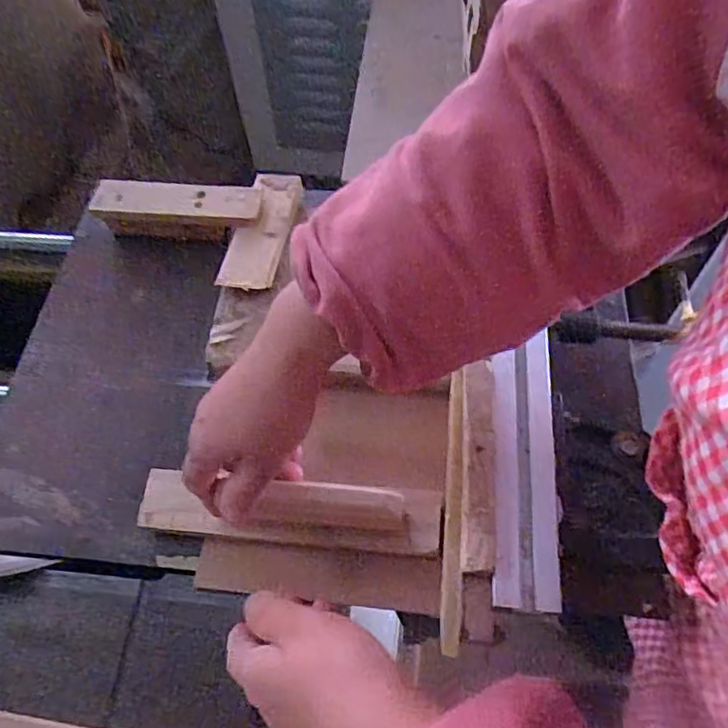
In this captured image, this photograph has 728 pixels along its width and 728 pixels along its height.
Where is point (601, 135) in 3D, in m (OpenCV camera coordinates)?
(0.099, -0.096, 0.250)

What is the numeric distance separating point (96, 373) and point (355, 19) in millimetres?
899

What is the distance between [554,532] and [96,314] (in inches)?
15.69

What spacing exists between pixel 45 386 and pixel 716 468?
0.47 meters

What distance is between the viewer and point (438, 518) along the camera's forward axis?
15.66 inches

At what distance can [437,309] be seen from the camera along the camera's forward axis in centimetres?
29.9

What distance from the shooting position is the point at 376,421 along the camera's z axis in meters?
0.45

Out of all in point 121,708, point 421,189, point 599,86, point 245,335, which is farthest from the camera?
point 245,335

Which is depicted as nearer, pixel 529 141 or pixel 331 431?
pixel 529 141

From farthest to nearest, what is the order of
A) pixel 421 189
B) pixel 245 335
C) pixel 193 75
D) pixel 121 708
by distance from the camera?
pixel 193 75, pixel 245 335, pixel 121 708, pixel 421 189

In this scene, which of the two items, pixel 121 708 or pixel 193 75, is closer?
pixel 121 708

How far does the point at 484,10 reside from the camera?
23.41 inches

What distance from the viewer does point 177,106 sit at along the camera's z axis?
1.35 meters

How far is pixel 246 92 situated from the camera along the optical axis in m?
1.28

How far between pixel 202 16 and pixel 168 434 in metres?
1.00

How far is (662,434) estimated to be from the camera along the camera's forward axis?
36.4cm

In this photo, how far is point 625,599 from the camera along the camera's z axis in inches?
15.06

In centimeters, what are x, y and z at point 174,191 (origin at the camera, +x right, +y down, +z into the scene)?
(-16.9, -15.4, 53.5)

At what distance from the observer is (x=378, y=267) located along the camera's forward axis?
287mm

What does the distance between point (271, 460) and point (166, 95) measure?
4.090 ft

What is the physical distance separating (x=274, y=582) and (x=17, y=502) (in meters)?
0.20

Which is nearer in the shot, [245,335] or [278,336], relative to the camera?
[278,336]

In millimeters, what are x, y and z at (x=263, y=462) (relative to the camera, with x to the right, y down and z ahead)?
(-56, 55, 333)
